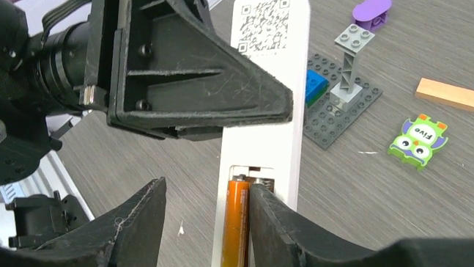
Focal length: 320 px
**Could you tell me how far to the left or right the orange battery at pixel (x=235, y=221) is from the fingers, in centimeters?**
1.4 cm to the right

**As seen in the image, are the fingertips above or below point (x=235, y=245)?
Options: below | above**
above

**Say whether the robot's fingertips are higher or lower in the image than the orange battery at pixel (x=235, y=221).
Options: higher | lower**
higher

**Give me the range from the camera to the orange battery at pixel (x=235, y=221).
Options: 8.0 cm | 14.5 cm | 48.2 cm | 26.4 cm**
14.5 cm

